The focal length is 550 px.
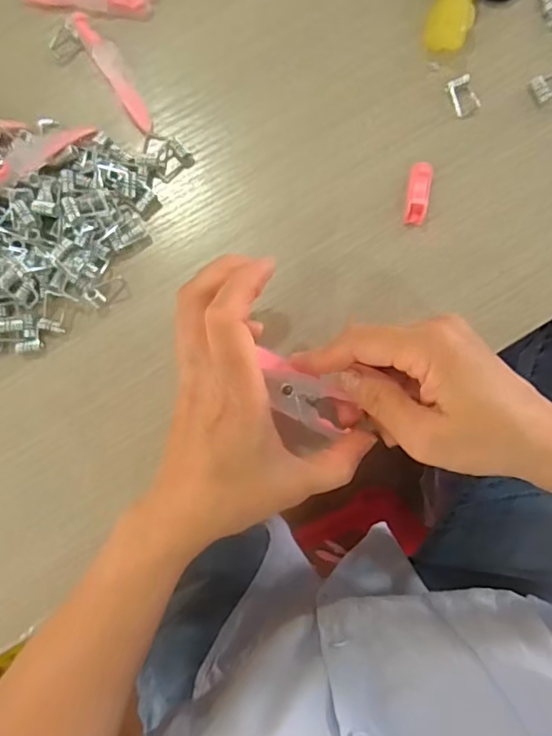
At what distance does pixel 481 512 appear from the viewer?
1.317 ft

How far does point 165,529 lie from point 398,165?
0.799 ft

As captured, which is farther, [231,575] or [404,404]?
[231,575]

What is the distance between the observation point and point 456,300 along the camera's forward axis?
0.317 metres

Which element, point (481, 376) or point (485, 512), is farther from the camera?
point (485, 512)

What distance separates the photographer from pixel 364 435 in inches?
11.04

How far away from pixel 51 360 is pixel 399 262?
0.211m

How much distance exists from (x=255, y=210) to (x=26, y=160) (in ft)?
0.430

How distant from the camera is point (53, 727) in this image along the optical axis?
0.250 metres

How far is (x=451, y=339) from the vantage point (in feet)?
0.803

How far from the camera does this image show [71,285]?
0.326 m

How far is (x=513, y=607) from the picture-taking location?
0.304 m

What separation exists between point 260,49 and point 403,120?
0.099 metres

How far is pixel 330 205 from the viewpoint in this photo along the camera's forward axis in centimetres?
33.2

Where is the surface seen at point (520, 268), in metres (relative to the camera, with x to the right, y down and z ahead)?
(0.143, -0.057, 0.321)

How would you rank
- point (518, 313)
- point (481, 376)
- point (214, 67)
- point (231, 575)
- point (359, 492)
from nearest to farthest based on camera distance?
point (481, 376)
point (518, 313)
point (214, 67)
point (231, 575)
point (359, 492)

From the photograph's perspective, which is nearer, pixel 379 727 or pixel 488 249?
pixel 379 727

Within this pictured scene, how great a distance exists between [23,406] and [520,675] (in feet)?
0.965

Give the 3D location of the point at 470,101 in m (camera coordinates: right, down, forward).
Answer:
(0.115, -0.155, 0.332)

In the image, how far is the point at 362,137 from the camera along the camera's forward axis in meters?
0.336

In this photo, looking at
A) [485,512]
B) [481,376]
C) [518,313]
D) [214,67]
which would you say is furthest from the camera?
[485,512]

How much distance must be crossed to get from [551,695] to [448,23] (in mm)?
355

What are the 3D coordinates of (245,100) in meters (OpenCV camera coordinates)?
(-0.018, -0.160, 0.348)
